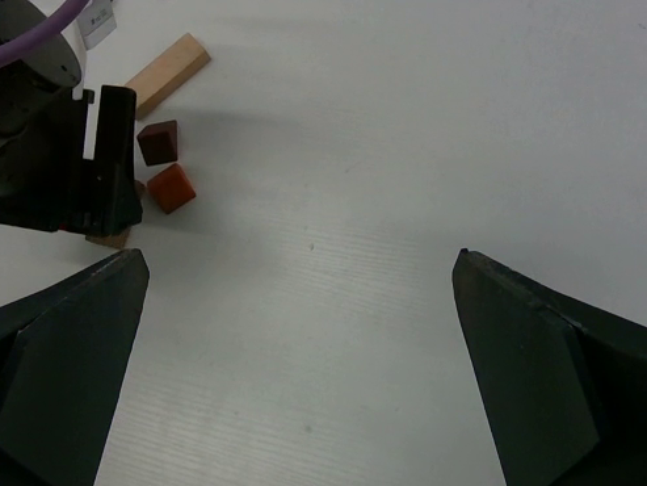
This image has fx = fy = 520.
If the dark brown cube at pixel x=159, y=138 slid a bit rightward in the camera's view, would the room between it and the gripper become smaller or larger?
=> Smaller.
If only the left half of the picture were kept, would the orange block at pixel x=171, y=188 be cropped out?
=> No.
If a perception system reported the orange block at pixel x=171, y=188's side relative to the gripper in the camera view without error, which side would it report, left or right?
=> Left.
